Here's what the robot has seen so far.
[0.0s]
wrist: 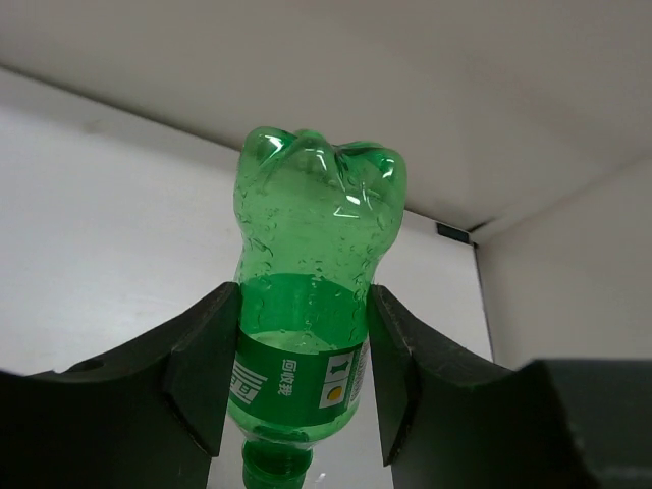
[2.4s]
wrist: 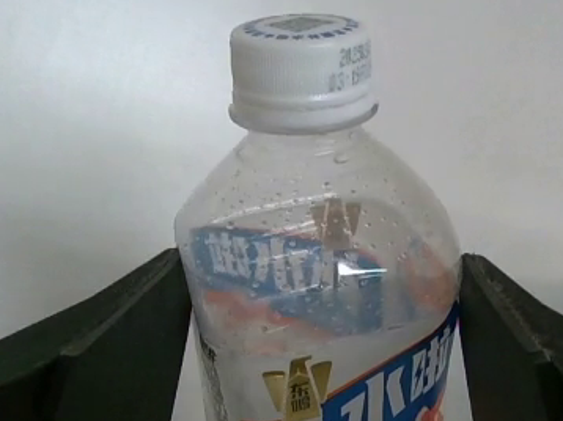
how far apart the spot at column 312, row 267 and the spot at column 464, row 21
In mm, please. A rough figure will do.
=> 383mm
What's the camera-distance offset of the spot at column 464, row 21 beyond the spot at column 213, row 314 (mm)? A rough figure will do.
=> 320mm
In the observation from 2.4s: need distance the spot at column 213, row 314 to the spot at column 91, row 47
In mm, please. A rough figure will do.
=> 265mm
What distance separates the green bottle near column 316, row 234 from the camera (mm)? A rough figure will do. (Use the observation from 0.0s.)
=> 127mm
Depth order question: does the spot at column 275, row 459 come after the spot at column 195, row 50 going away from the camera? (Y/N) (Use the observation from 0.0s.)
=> N
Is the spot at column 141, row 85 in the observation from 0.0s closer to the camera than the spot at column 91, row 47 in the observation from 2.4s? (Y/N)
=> N
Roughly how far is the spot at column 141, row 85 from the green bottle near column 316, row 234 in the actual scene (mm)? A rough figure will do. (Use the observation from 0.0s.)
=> 618mm
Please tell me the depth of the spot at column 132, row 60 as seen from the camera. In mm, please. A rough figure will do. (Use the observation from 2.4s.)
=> 357mm
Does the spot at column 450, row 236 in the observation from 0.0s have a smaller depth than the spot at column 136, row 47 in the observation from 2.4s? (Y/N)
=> N
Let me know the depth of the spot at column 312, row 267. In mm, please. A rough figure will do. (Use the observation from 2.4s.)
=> 120mm
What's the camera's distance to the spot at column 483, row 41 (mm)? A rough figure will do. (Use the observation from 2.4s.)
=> 453mm
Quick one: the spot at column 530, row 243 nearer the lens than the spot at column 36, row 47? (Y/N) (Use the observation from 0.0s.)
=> N
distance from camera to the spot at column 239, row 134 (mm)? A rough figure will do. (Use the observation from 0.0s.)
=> 711mm
